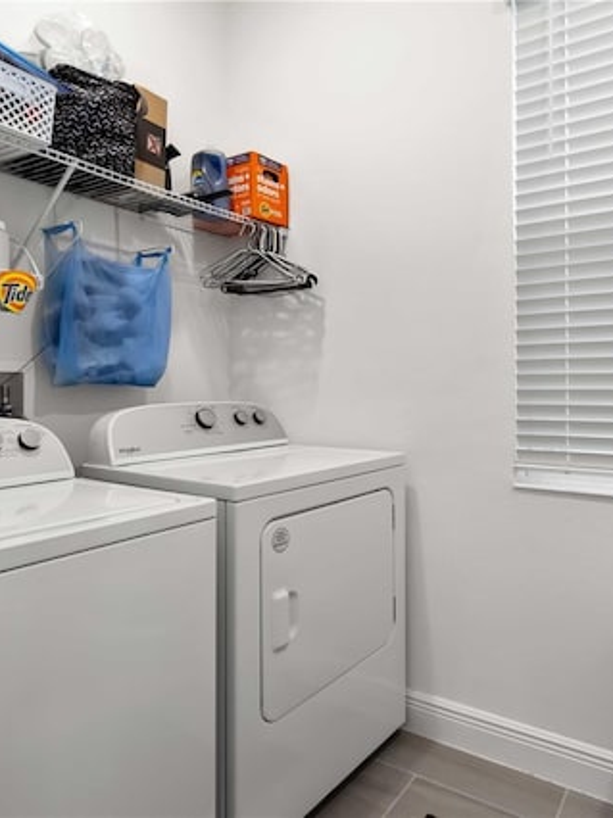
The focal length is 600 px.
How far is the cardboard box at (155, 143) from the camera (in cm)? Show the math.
Edges: (153, 92), (153, 185)
True span: about 28.6 cm
Span in the image = 185 - 92 = 93 px
Distance from the camera = focal length * true span / span in the image = 600 * 28.6 / 93 = 184.5 cm
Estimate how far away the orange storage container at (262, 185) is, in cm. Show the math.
Edges: (256, 151), (256, 221)
True span: about 24.4 cm
Span in the image = 221 - 151 = 70 px
Distance from the camera = focal length * true span / span in the image = 600 * 24.4 / 70 = 209.1 cm
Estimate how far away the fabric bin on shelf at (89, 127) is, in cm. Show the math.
Edges: (52, 69), (131, 177)
True span: about 36.9 cm
Span in the image = sqrt((131 - 52)^2 + (177 - 69)^2) = 134 px
Distance from the camera = focal length * true span / span in the image = 600 * 36.9 / 134 = 165.2 cm
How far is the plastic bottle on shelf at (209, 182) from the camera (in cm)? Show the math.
Edges: (209, 149), (209, 204)
True span: about 18.9 cm
Span in the image = 204 - 149 = 55 px
Distance from the camera = focal length * true span / span in the image = 600 * 18.9 / 55 = 206.2 cm
